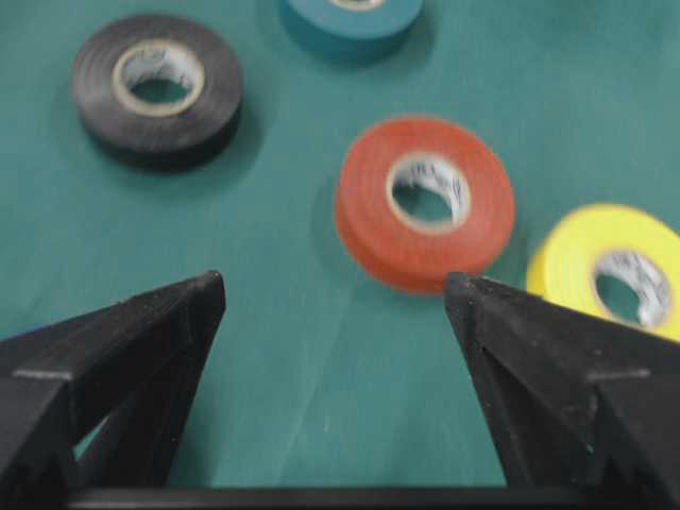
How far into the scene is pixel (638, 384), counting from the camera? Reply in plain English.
The range from the camera to pixel (638, 384) is 85 mm.
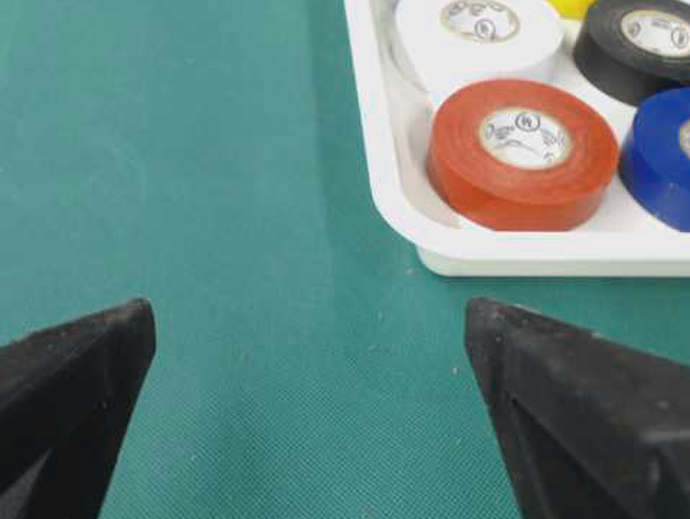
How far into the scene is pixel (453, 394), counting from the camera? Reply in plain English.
The range from the camera to pixel (453, 394) is 316 mm.
